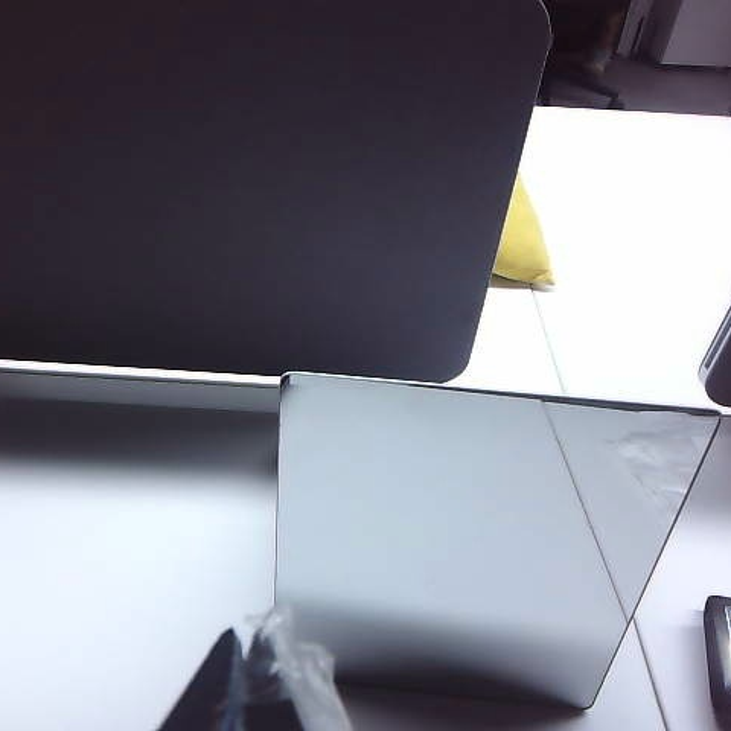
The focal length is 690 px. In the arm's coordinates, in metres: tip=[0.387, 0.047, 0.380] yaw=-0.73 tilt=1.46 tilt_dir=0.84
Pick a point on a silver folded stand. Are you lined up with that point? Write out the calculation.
Silver folded stand: pixel (454, 550)
Spot straight below the gripper: below the picture
Error right in the picture ~ 0.083 m
Error up in the picture ~ 0.171 m
Picture right, in the arm's axes = (cos(yaw), sin(yaw)) = (cos(-0.73), sin(-0.73)) = (0.745, -0.667)
Picture up, in the arm's axes = (-sin(yaw), cos(yaw)) = (0.667, 0.745)
Move = error right * picture right + error up * picture up = 0.083 * (0.745, -0.667) + 0.171 * (0.667, 0.745) = (0.176, 0.072) m
Target = tip + move = (0.387, 0.047) + (0.176, 0.072) = (0.563, 0.119) m
Distance to move = sqrt(0.176**2 + 0.072**2) = 0.190 m
Lined up (within 0.02 m)? 0.190 >= 0.02, so no
